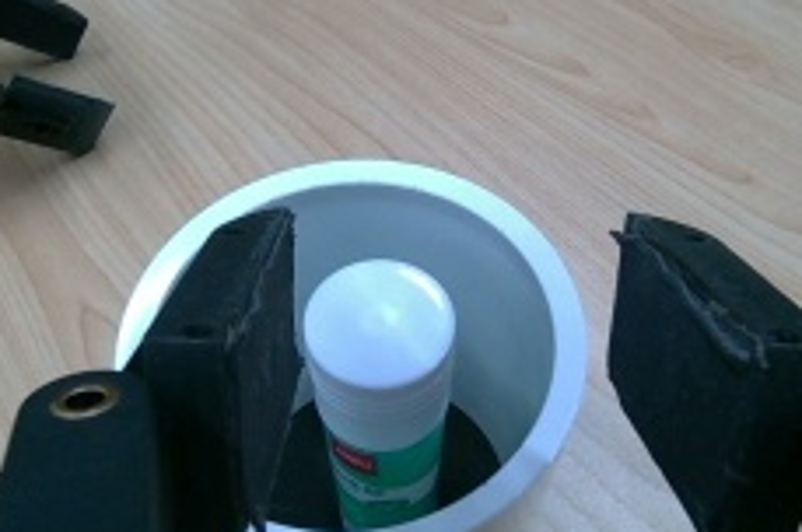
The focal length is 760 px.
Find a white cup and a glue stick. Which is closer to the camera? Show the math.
White cup: at (530, 285), depth ≈ 14.9 cm
Glue stick: at (383, 355), depth ≈ 12.4 cm
Compare the depths: 12.4 < 14.9
Closer: glue stick
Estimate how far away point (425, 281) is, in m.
0.133
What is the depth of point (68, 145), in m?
0.298
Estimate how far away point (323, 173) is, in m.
0.166
